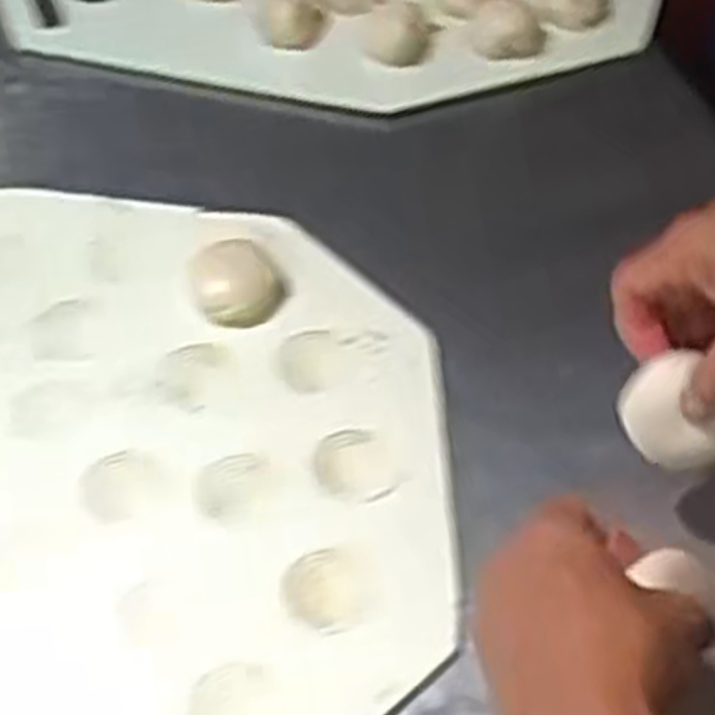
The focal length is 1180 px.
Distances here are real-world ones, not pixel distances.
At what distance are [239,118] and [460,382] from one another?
0.258m

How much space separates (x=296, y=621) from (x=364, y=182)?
302mm

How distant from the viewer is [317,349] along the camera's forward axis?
0.638m

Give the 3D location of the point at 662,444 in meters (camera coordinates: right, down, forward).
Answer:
(0.137, 0.039, 0.531)

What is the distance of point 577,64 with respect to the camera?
0.800 m

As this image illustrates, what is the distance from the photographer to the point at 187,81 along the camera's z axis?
781 mm

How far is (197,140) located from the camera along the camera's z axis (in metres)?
0.751

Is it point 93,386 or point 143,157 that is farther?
point 143,157

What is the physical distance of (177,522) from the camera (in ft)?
1.928

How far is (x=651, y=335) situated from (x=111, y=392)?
281mm

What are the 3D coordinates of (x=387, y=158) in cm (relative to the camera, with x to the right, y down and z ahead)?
(1.9, -12.6, 74.9)

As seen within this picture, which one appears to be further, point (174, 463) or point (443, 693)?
point (174, 463)

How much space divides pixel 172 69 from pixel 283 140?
0.322ft

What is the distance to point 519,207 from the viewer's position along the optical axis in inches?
28.06

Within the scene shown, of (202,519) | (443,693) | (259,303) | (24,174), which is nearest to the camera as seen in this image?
(443,693)

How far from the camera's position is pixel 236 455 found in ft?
1.952

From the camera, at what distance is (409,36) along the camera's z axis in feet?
2.594

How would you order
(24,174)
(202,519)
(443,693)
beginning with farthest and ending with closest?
(24,174), (202,519), (443,693)

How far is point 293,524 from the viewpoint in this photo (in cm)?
57.3

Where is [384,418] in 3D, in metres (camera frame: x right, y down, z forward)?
(0.014, 0.031, 0.612)

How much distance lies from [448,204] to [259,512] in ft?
0.806

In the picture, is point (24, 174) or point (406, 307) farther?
point (24, 174)

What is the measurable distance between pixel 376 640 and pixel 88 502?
166 mm
